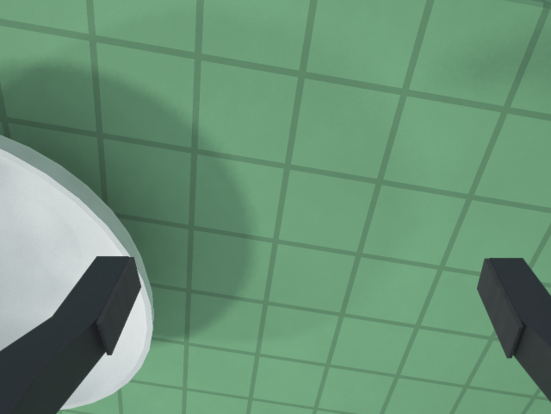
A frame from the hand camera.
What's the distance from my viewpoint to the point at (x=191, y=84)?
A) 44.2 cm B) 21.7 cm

B)

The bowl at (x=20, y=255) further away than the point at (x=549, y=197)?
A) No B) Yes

B)

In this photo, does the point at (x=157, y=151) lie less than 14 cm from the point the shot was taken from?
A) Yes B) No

B)

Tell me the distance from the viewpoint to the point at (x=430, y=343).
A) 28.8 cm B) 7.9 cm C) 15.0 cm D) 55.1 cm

A)

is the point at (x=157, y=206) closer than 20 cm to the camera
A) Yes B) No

B)

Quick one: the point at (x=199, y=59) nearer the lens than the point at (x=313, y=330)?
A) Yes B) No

A)

